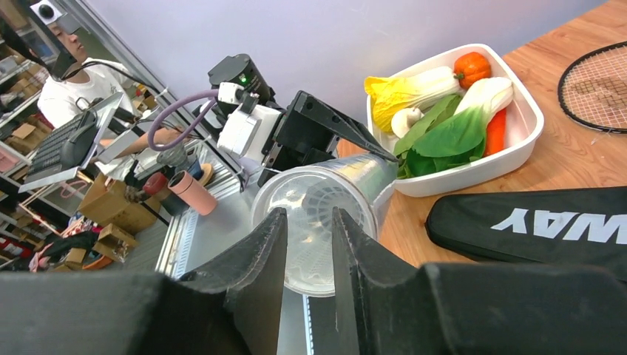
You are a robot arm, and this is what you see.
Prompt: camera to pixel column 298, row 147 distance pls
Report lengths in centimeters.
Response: Approx. 35.5 cm.

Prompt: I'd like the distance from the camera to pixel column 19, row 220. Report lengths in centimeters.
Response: Approx. 393.1 cm.

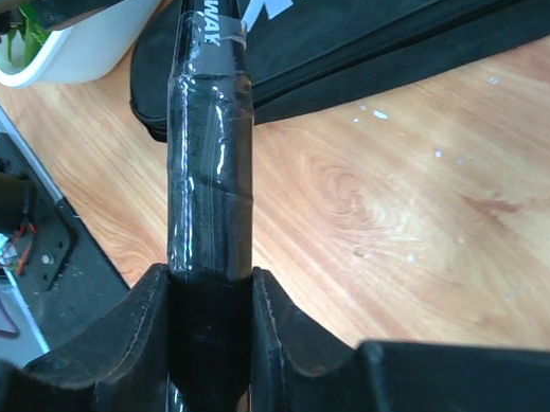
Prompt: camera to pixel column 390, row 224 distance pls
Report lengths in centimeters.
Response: Approx. 25.0 cm.

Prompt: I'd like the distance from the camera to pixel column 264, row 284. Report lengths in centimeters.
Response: Approx. 12.2 cm.

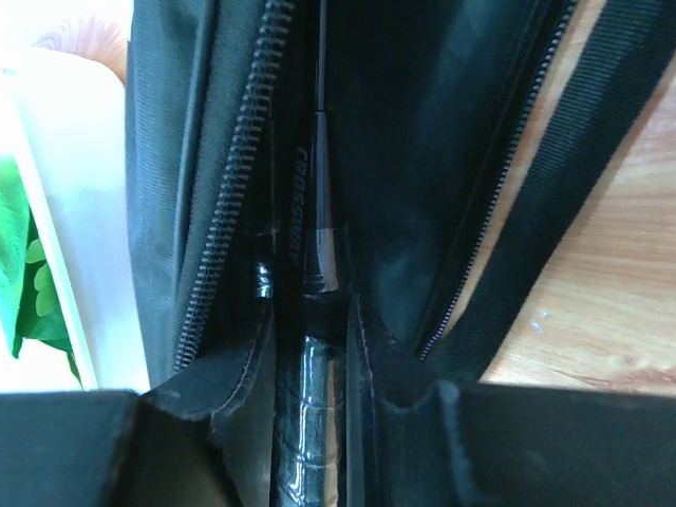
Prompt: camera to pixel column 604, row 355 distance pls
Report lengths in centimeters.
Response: Approx. 11.9 cm.

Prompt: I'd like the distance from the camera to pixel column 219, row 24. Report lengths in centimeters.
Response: Approx. 7.2 cm.

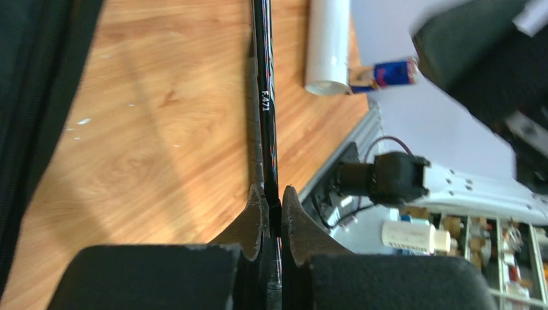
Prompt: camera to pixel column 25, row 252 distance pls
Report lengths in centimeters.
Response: Approx. 17.8 cm.

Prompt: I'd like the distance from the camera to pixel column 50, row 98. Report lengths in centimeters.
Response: Approx. 18.0 cm.

